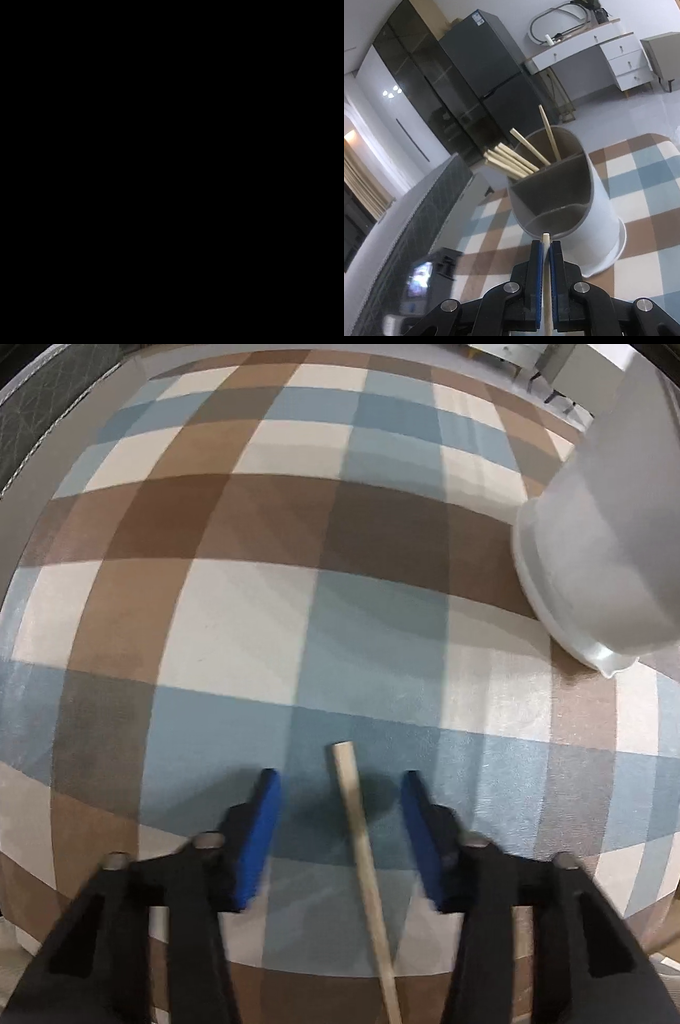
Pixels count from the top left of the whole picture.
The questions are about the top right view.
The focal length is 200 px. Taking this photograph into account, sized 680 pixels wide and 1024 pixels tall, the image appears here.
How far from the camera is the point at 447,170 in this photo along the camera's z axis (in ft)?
3.765

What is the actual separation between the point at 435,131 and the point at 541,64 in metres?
1.426

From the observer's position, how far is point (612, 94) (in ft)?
5.849

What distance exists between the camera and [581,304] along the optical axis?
6.3 centimetres

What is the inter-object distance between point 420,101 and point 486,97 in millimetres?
890

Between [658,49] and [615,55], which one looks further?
[615,55]

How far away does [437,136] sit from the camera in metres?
2.324

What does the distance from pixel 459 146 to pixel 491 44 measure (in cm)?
121.6

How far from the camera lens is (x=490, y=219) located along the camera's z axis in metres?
0.527

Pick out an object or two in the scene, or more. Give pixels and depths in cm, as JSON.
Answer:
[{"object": "white divided holder", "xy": [600, 215], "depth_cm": 19.2}]

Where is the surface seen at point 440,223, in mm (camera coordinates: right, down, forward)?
(-375, 270, 971)

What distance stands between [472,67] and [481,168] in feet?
3.458

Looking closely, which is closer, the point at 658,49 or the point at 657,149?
the point at 657,149

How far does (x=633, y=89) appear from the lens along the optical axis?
1621 mm

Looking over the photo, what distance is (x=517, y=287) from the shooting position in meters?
0.073

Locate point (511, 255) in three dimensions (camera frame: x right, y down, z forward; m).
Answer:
(-0.005, 0.167, 0.365)

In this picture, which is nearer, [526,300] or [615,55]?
[526,300]

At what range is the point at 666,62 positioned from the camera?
104.6cm
